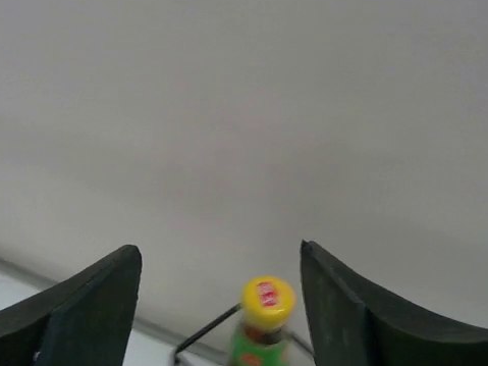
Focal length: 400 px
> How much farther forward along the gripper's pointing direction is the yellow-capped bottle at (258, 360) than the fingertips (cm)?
About 0.6cm along the axis.
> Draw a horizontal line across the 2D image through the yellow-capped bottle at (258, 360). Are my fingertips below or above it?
The fingertips appear above the yellow-capped bottle at (258, 360) in the 2D image.
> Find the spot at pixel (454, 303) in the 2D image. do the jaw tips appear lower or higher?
In the 2D image, the jaw tips appear higher than the spot at pixel (454, 303).
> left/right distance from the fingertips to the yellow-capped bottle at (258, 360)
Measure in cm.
I'd say 2.1cm right.
